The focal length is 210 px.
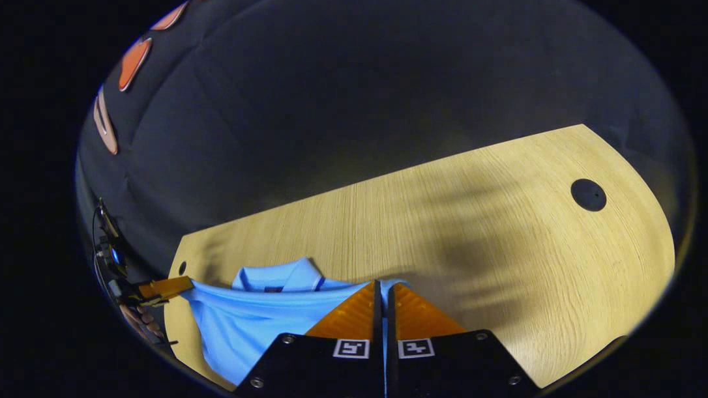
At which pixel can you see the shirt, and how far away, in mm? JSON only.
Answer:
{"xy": [255, 327], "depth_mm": 198}

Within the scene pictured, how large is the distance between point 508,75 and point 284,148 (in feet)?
0.912

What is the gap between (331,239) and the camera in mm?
254

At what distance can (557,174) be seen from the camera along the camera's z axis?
159 millimetres

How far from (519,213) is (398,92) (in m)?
0.186

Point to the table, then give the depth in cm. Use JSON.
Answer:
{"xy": [483, 226], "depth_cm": 17.6}

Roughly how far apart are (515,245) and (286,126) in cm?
27.4

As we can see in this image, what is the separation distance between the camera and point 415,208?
0.229m

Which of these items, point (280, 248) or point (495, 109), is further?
point (280, 248)

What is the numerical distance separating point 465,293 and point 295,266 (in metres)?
0.193

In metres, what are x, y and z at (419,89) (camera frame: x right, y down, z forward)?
(0.061, -0.123, 0.174)

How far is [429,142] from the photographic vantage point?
0.778 feet

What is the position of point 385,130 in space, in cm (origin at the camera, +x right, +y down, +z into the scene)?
(3.4, -8.7, 22.3)

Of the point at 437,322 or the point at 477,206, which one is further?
the point at 477,206

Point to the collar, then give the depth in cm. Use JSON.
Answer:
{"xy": [281, 275], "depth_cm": 24.5}

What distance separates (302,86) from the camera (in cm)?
17.4

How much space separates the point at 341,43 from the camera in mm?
135

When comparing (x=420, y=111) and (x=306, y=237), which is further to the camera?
(x=306, y=237)

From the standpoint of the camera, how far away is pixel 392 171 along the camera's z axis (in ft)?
0.927

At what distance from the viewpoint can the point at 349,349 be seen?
0.063 meters
